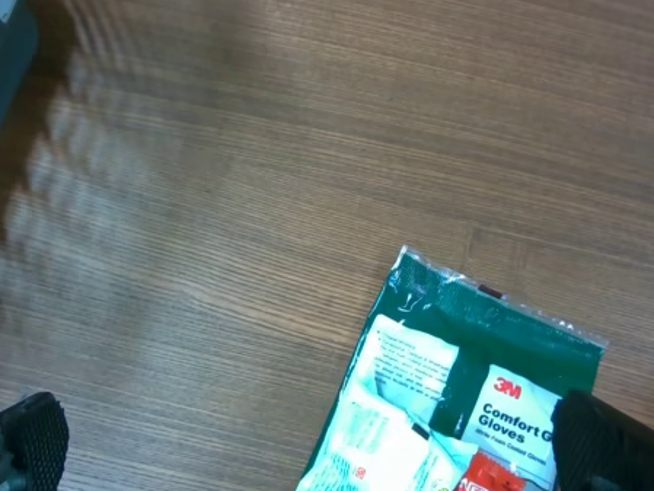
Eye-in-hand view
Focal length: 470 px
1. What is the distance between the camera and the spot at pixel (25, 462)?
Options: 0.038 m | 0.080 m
0.080 m
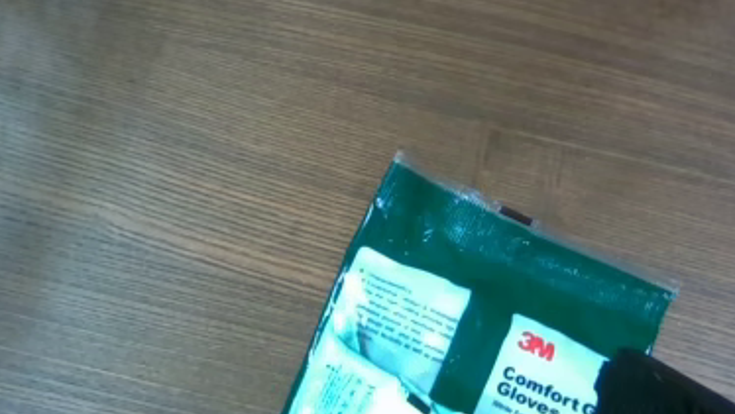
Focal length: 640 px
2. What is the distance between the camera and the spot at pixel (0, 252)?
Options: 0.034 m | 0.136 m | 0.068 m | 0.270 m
0.270 m
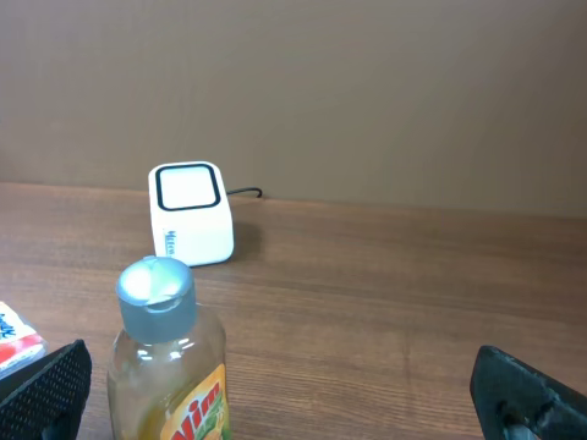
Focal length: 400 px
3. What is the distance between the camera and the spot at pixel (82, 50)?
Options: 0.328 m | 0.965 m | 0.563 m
0.563 m
